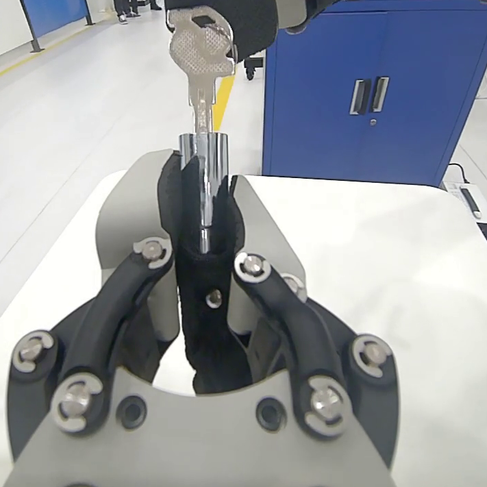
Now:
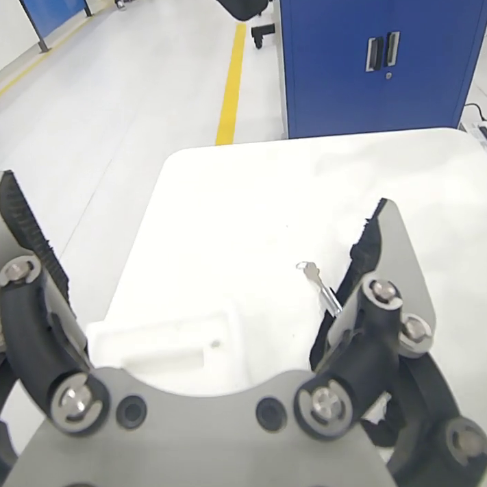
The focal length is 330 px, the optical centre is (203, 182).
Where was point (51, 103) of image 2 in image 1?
[29, 102]
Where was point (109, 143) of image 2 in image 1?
[79, 152]
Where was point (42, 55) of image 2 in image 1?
[33, 55]
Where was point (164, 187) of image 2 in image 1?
[88, 212]
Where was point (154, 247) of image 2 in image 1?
[49, 289]
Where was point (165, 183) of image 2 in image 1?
[92, 207]
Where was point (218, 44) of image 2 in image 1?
hidden
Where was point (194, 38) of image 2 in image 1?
hidden
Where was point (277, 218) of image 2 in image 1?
hidden
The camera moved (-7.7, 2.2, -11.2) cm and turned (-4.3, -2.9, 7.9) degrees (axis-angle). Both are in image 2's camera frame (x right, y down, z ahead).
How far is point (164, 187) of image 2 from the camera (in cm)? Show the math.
Same point in image 1: (88, 212)
Lens distortion: small
With the camera's turn undone = (88, 212) rotated by (4.3, 2.9, -7.9) degrees = (110, 201)
Disparity in x = 110 - 164 = -54 px
Pixels from centre = 110 - 203 = -93 px
Depth = (focal length · move right - pixels from centre · move ahead) / disparity = (330 · (-7.7) - (-93) · (-11.2)) / (-54) = (-2541 - 1041.6) / (-54) = -3582.6 / (-54) = 66.3 cm
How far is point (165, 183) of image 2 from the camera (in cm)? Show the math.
Same point in image 1: (92, 207)
Lens distortion: small
With the camera's turn undone = (92, 207) rotated by (4.3, 2.9, -7.9) degrees = (113, 196)
Disparity in x = 113 - 165 = -52 px
Pixels from centre = 113 - 203 = -90 px
Depth = (focal length · move right - pixels from centre · move ahead) / disparity = (330 · (-7.7) - (-90) · (-11.2)) / (-52) = (-2541 - 1008) / (-52) = -3549 / (-52) = 68.2 cm
